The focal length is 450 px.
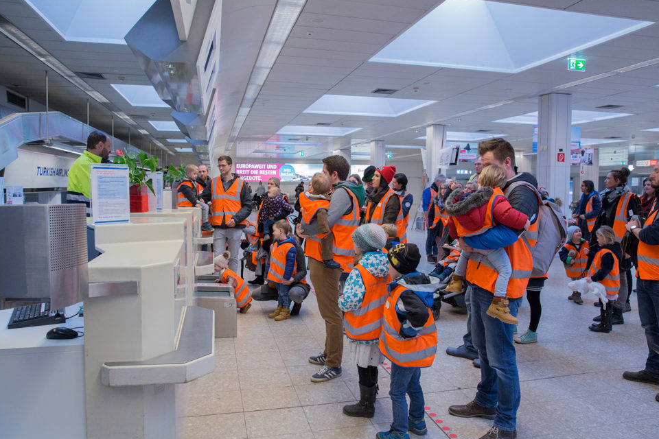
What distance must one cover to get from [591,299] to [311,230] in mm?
4743

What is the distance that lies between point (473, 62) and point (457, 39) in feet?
1.65

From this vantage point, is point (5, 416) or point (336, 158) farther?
point (336, 158)

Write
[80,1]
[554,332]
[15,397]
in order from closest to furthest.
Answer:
[15,397] < [554,332] < [80,1]

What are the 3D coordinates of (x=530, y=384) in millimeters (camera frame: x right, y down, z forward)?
(1582, 1295, 3523)

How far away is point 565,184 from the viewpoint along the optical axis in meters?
9.86

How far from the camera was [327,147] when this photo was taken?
22931 millimetres

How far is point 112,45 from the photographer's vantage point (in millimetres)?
6458

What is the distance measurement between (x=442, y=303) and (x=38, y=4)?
615 cm

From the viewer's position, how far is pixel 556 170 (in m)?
9.69

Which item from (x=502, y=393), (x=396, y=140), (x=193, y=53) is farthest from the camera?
(x=396, y=140)

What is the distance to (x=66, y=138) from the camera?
8889 millimetres

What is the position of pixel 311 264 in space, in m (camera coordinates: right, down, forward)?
(-0.15, 0.37, 3.70)

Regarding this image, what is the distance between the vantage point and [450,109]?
1201 cm

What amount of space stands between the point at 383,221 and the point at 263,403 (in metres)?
2.76

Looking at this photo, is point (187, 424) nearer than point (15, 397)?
No

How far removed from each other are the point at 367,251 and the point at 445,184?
618 centimetres

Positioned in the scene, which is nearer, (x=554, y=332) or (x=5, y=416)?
(x=5, y=416)

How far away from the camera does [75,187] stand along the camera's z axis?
346 centimetres

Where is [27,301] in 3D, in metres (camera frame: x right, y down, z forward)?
(-1.10, 0.30, 1.65)

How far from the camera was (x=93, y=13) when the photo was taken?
633 centimetres

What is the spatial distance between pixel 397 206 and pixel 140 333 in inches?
158

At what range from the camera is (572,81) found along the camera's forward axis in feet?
28.5
